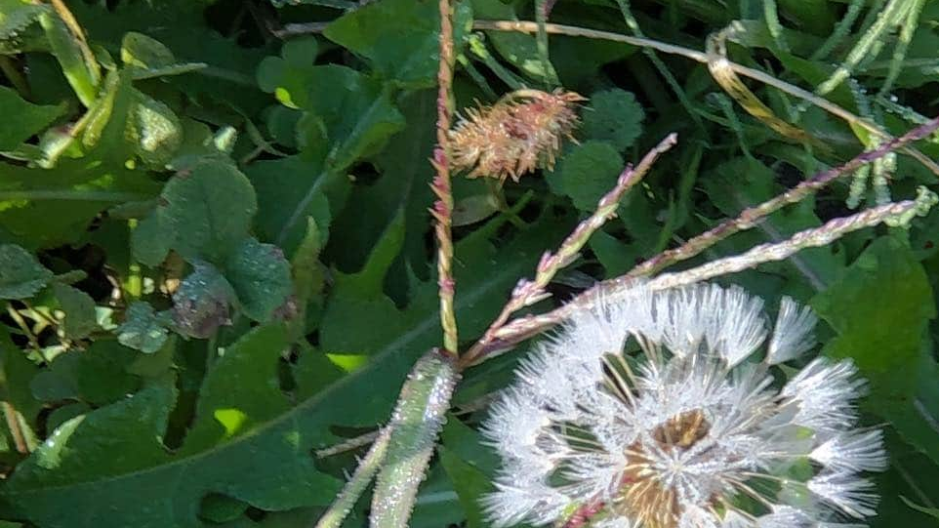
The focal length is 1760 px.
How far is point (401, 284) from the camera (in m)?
0.219
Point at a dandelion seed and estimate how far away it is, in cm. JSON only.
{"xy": [682, 464], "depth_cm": 17.7}
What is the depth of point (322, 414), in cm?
20.8
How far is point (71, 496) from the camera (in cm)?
20.1
